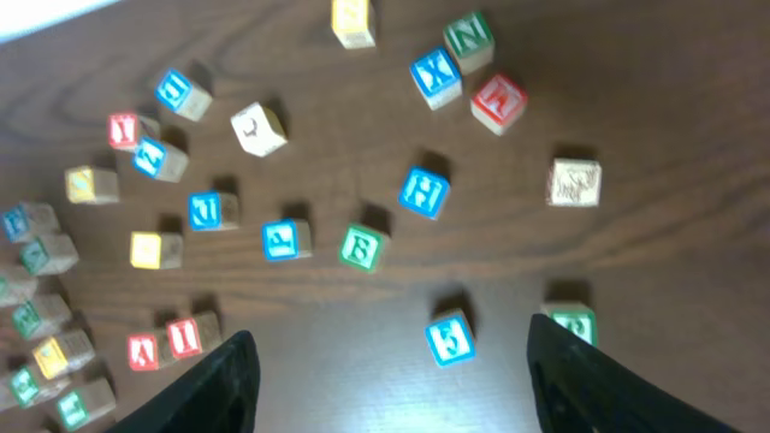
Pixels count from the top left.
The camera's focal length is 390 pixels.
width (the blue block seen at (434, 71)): 3.1 cm.
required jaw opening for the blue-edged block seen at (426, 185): 3.3 cm.
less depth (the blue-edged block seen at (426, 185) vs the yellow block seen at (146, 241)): The blue-edged block.
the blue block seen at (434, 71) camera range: 30.4 cm.
